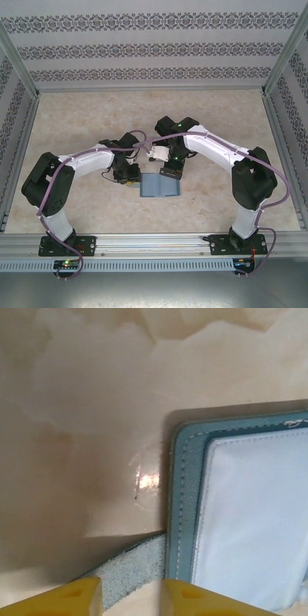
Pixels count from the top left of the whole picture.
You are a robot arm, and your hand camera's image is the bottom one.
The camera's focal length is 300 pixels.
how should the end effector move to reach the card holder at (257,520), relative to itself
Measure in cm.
right 4.7 cm, up 1.1 cm and forward 2.5 cm
